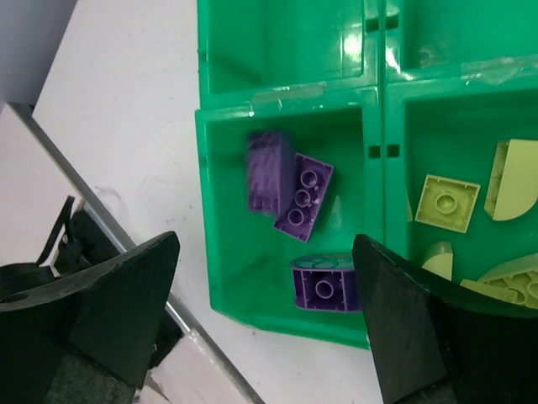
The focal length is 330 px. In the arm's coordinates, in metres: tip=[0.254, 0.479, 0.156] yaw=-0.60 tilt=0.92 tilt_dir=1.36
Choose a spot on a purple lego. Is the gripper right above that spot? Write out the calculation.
Purple lego: pixel (314, 174)
Spot straight below the gripper: (341, 216)
Error right in the picture ≈ -0.013 m
Error up in the picture ≈ 0.032 m
Picture right, in the arm's axes = (cos(yaw), sin(yaw)) = (cos(-0.60), sin(-0.60)) = (0.825, -0.565)
Picture up, in the arm's axes = (-sin(yaw), cos(yaw)) = (0.565, 0.825)
Move = error right · picture right + error up · picture up = -0.013 · (0.825, -0.565) + 0.032 · (0.565, 0.825) = (0.007, 0.034) m
Target = tip + move = (0.254, 0.479) + (0.007, 0.034) = (0.261, 0.513) m
Distance to move = √(0.007² + 0.034²) = 0.035 m
Lined up (within 0.02 m)? 0.035 ≥ 0.02, so no
